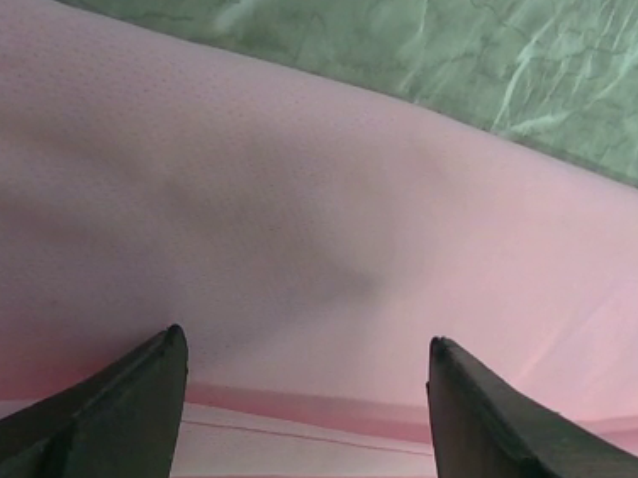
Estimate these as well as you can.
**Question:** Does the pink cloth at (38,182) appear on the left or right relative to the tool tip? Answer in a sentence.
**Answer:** Horizontally, the pink cloth at (38,182) is offset from the gripper to the left.

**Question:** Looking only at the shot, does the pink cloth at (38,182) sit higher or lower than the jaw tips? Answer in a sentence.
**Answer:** In the shot, the pink cloth at (38,182) appears higher than the jaw tips.

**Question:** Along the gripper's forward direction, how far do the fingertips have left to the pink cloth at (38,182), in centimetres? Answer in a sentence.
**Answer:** Looking down the gripper's axis, the fingertips are behind the pink cloth at (38,182) by 1 cm.

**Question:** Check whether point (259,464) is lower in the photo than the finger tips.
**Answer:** Yes.

